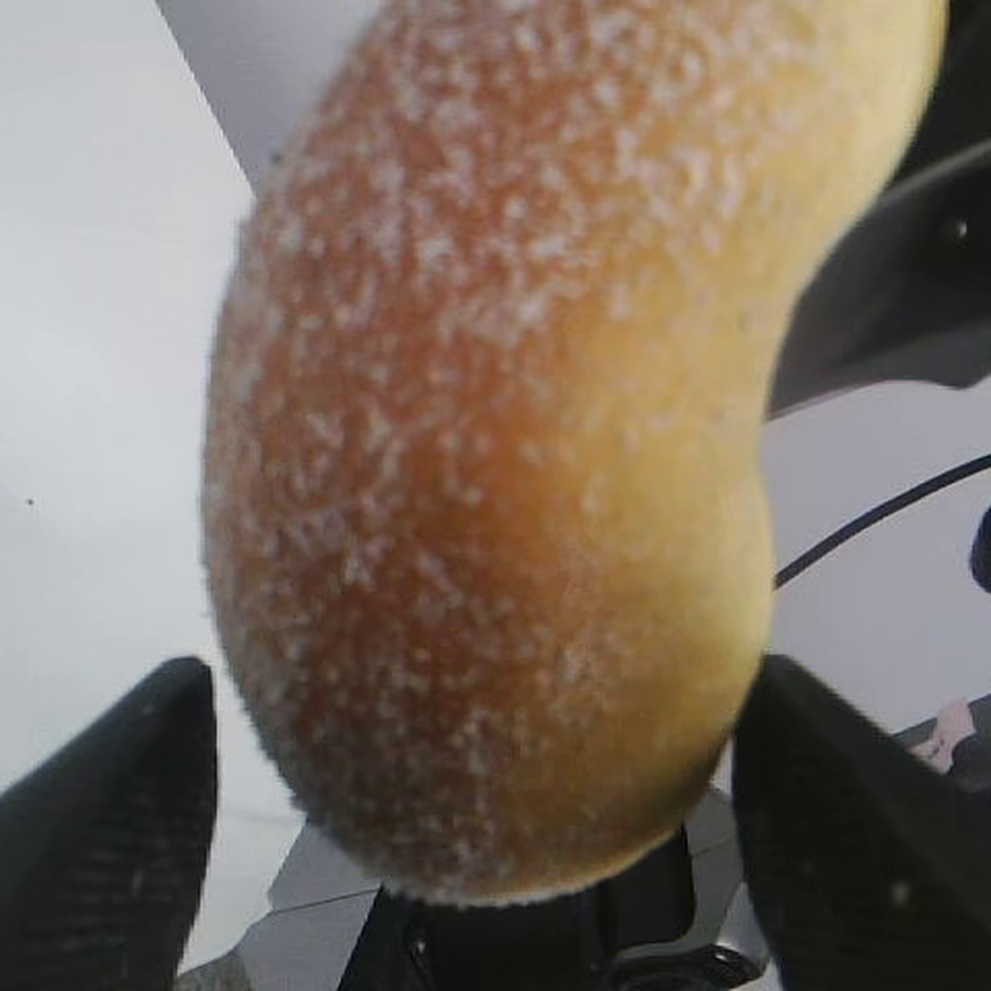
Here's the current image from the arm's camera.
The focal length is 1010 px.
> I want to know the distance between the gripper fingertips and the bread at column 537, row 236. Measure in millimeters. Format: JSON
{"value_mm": 65}
